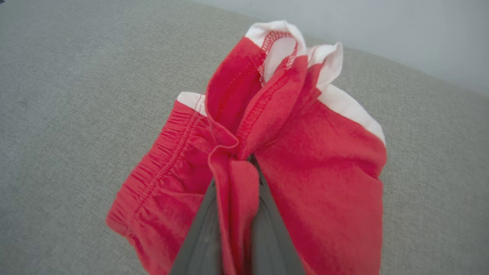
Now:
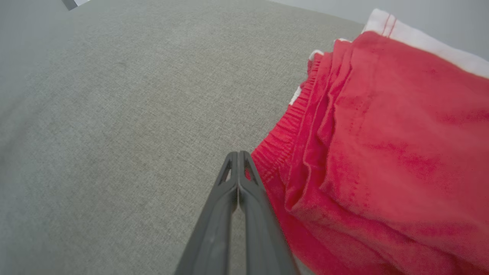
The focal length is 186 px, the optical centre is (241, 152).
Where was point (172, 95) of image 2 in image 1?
[70, 138]
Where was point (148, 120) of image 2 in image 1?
[47, 167]
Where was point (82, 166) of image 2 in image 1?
out of view
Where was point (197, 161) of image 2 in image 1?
[92, 208]
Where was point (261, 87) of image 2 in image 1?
[155, 122]
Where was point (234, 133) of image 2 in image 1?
[126, 176]
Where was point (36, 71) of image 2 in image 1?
out of view
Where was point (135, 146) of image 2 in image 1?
[37, 196]
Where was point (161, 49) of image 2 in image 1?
[62, 82]
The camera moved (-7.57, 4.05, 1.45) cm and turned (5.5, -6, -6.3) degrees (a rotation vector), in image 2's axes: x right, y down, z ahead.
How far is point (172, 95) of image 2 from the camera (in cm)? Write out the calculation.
In image 1: (70, 138)
Lens distortion: small
With the camera's turn undone = (70, 138) rotated by (-5.5, 6, 6.3) degrees = (105, 140)
Disparity in x = 105 - 172 = -67 px
Pixels from centre = 105 - 241 = -136 px
Depth = (focal length * move right - pixels from centre * move ahead) / disparity = (186 * (-7.57) - (-136) * 1.45) / (-67) = (-1408.02 - (-197.2)) / (-67) = -1210.82 / (-67) = 18.1 cm
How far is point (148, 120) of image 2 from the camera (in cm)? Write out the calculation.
In image 1: (47, 167)
Lens distortion: too large to triangulate
Depth ~ 16.4 cm
